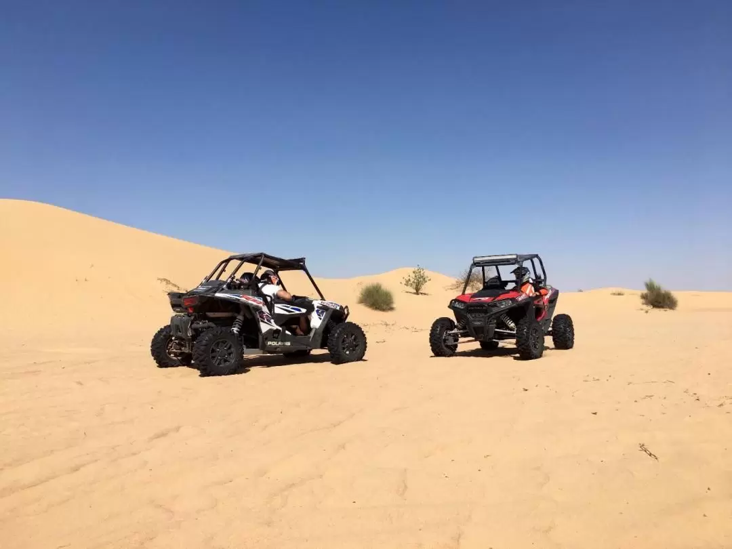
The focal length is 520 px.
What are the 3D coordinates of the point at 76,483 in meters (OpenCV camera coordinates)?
(-2.10, 1.52, 3.78)

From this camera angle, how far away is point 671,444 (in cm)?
421

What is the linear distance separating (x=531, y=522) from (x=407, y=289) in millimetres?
33982

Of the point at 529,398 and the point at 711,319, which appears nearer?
the point at 529,398

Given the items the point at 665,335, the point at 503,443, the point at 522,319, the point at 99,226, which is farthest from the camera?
the point at 99,226

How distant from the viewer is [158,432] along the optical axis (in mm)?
4992

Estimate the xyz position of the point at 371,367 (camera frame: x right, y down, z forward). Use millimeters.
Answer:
(98, 1592, 8891)

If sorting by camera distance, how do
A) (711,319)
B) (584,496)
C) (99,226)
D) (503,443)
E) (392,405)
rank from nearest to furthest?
(584,496)
(503,443)
(392,405)
(711,319)
(99,226)

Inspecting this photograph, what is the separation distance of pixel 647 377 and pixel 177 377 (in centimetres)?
669

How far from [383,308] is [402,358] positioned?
15.8 meters

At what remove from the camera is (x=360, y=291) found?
27609 mm

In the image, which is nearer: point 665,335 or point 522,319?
point 522,319

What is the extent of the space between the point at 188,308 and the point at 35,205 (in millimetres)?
29483

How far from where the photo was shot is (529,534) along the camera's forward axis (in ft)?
9.77

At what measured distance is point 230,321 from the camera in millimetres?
8828

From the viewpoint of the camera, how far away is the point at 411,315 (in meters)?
25.5

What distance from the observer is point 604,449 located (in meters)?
4.23

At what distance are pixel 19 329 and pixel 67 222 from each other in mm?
17218

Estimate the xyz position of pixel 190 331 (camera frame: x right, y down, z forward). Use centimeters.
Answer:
(-282, 92, 834)

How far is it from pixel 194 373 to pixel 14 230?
21.1 m

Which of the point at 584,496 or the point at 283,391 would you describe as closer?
the point at 584,496

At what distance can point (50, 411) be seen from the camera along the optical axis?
5578mm

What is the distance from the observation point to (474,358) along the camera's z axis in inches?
386
